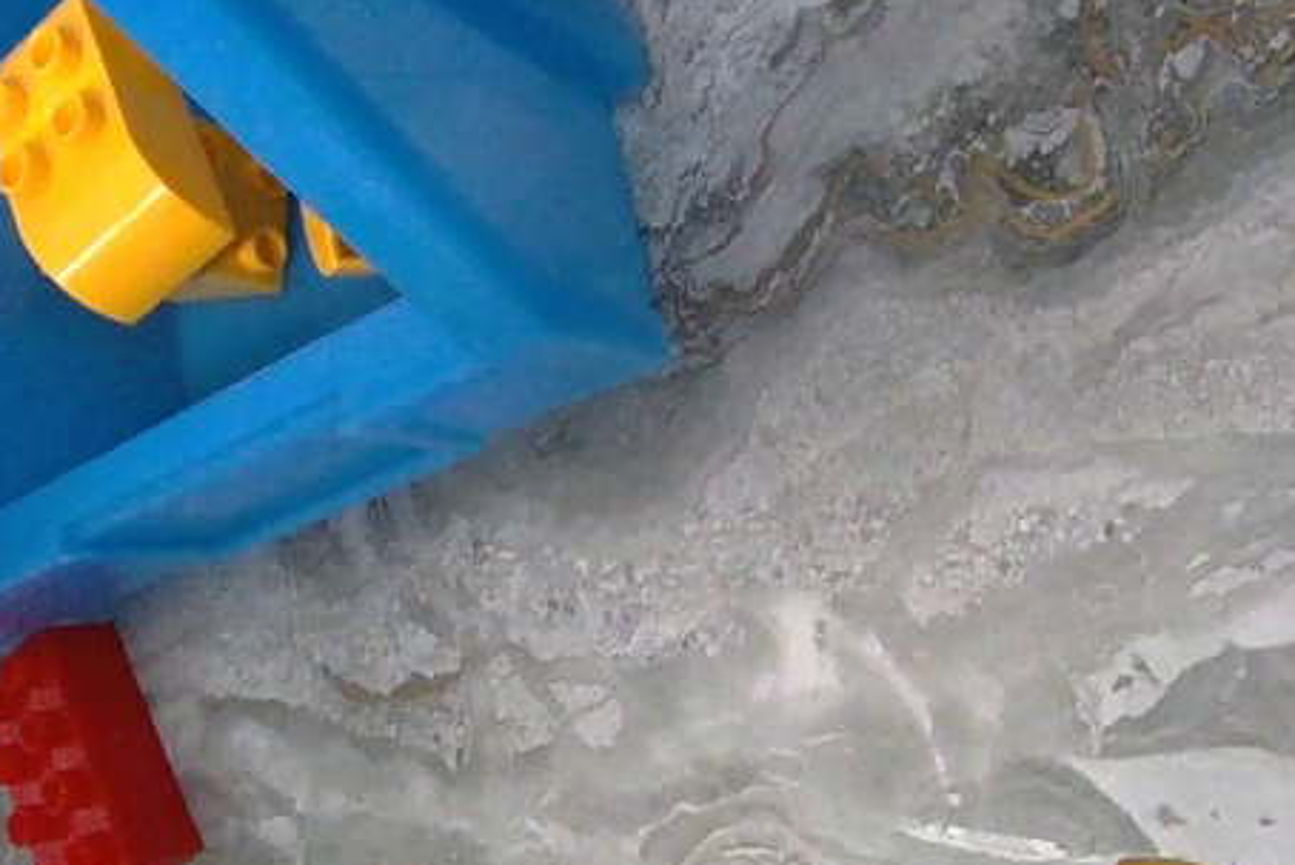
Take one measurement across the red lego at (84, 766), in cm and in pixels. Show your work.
True size ≈ 3.7 cm
Opposite edges: (8, 793), (159, 741)
Apparent size = √((159 − 8)² + (793 − 741)²) = 160 px
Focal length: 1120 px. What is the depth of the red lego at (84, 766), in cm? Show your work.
Depth = focal length × true size / apparent size = 1120 × 3.7 / 160 = 25.9 cm
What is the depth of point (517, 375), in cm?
16.1
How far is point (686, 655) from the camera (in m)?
0.201
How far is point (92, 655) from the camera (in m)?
0.267
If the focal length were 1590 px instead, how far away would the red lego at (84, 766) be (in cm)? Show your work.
Depth = focal length × true size / apparent size = 1590 × 3.7 / 160 = 36.8 cm
